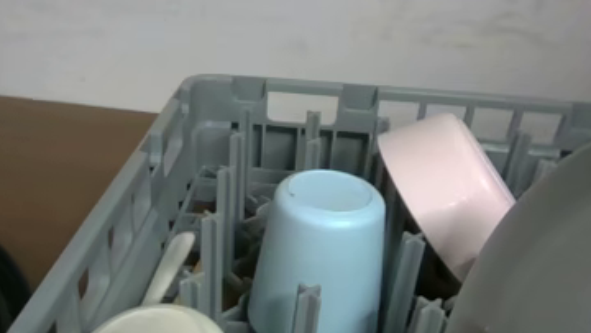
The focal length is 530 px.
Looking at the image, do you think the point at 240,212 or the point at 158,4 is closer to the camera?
the point at 240,212

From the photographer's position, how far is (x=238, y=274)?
1.203 feet

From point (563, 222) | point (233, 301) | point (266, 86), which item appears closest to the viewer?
point (563, 222)

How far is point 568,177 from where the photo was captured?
23.1cm

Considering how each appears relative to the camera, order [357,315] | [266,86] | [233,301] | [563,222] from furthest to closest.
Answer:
[266,86], [233,301], [357,315], [563,222]

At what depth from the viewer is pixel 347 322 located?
0.281 meters

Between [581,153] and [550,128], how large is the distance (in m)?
0.277

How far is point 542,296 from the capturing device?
245 millimetres

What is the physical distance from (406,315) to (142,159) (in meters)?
0.177

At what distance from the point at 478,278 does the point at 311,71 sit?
38.1cm

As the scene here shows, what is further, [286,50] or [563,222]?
[286,50]

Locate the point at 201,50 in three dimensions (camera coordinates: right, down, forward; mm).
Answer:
(-109, -133, 608)

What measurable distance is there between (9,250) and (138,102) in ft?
0.982

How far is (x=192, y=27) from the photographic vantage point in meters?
0.597

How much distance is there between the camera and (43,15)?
60.9 cm

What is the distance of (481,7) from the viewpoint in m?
0.559

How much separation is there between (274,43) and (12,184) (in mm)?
310

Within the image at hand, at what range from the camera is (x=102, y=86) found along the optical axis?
641mm

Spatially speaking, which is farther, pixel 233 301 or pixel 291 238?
pixel 233 301

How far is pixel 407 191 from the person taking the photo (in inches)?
12.34

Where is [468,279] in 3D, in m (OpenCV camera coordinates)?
(0.084, 0.056, 0.269)

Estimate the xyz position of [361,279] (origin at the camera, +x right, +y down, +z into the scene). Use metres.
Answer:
(0.033, 0.058, 0.273)

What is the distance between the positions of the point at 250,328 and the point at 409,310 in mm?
91
